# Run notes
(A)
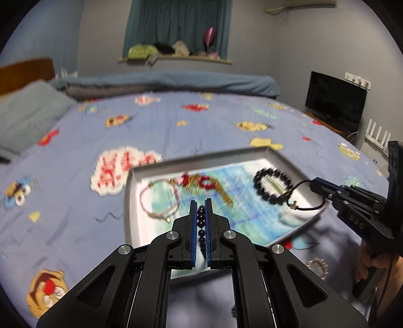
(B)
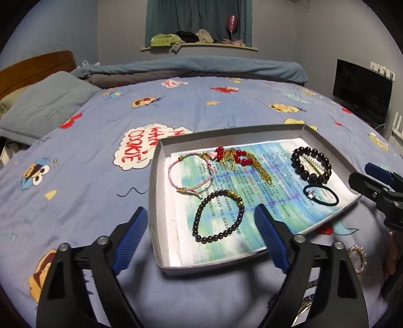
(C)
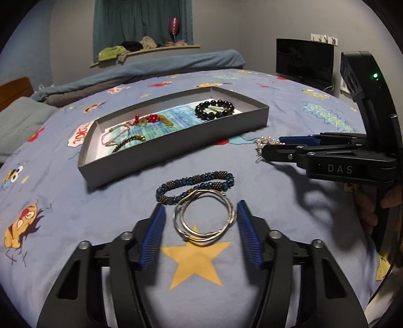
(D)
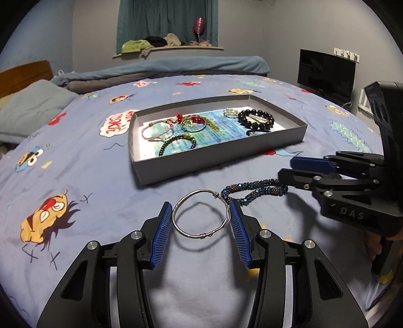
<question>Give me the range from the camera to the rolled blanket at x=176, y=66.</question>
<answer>Its depth is about 962 millimeters.</answer>
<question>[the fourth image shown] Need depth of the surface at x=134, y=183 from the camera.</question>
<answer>Roughly 180 millimeters from the viewpoint.</answer>
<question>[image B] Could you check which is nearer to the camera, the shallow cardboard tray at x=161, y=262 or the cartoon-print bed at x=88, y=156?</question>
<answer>The shallow cardboard tray is nearer.</answer>
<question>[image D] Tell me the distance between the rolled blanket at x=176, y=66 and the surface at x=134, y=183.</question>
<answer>They're about 1097 millimeters apart.</answer>
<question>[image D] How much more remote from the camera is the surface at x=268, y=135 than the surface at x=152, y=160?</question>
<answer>My estimate is 43 millimeters.</answer>
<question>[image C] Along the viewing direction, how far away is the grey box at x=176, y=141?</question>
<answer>183 millimeters, roughly.</answer>
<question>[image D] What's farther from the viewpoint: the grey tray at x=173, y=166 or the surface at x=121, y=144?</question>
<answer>It's the surface at x=121, y=144.</answer>
